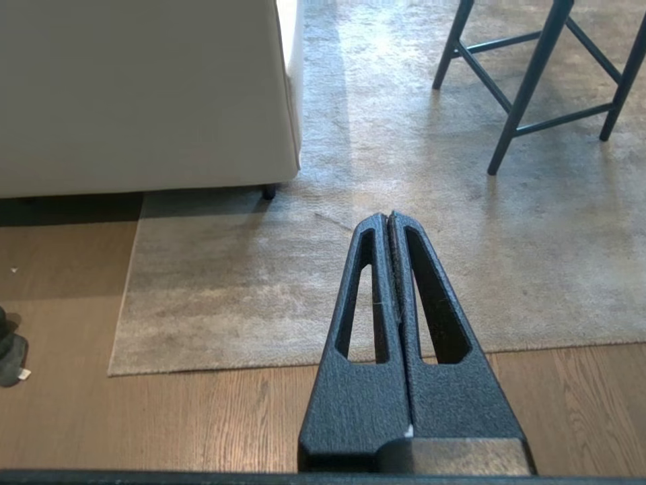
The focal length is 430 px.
How far does the camera sit from the spot at [593, 405]? Write numbers in words.
thirty-four inches
Distance between the spot at [510, 259] and the spot at [416, 181] please
Write numbers in words.
thirteen inches
Which object, the spot at [157, 449] or the spot at [416, 181], has more distance to the camera?
the spot at [416, 181]
So how far away from us is the spot at [591, 277] in this picture? Write numbers in words.
forty inches
How far is the spot at [157, 449] away from the spot at [73, 308]? Write numbers in words.
sixteen inches
Estimate the distance from the camera to the spot at [157, 53]. Write numbers in words.
twenty-eight inches
